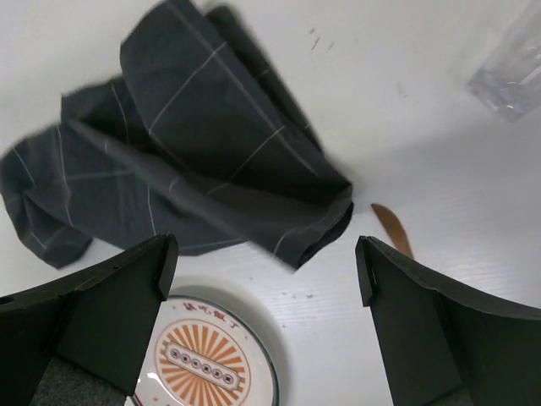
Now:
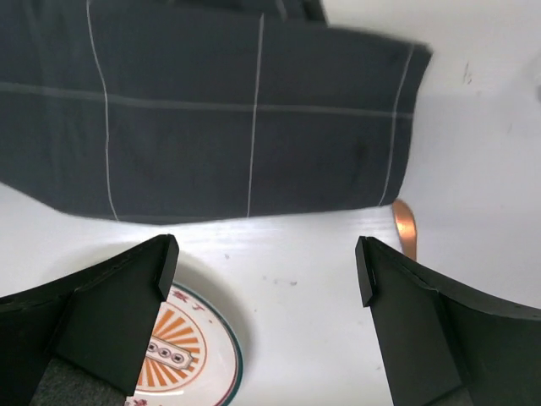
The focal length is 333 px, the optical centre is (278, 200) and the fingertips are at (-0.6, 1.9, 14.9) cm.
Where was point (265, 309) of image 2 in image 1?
[291, 325]
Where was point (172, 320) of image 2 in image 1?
[219, 341]
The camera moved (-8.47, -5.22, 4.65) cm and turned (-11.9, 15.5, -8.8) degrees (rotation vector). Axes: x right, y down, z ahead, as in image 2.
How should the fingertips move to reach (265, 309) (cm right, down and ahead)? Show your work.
In image 1: (291, 325)
Lens distortion: small
Corrected for the turn = (291, 325) rotated by (11.9, -15.5, 8.8) degrees = (187, 247)
Shift in x = 187 - 265 = -78 px
Pixels from centre = 187 - 278 = -91 px
Depth = (focal length × move right - pixels from centre × move ahead) / shift = (333 × (-8.47) - (-91) × 4.65) / (-78) = (-2820.51 - (-423.15)) / (-78) = -2397.36 / (-78) = 30.7 cm
Right of the camera ≈ -1.1 cm
Down from the camera ≈ 10.2 cm
Offset = (right, down, depth) - fingertips = (-1.1, 10.2, 30.7) - (-0.6, 1.9, 14.9) = (-0.5, 8.3, 15.8) cm
Between the fingers? no
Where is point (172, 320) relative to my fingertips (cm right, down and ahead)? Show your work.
In image 1: (219, 341)
Lens distortion: small
Corrected for the turn = (219, 341) rotated by (11.9, -15.5, 8.8) degrees = (109, 256)
Shift in y = 256 - 320 = -64 px
Pixels from centre = 256 - 200 = 56 px
Depth = (focal length × move down - pixels from centre × move ahead) / shift = (333 × (-5.22) - 56 × 4.65) / (-64) = (-1738.26 - 260.4) / (-64) = -1998.66 / (-64) = 31.2 cm
Right of the camera ≈ -9.9 cm
Down from the camera ≈ 11.4 cm
Offset = (right, down, depth) - fingertips = (-9.9, 11.4, 31.2) - (-0.6, 1.9, 14.9) = (-9.3, 9.5, 16.3) cm
Between the fingers? no
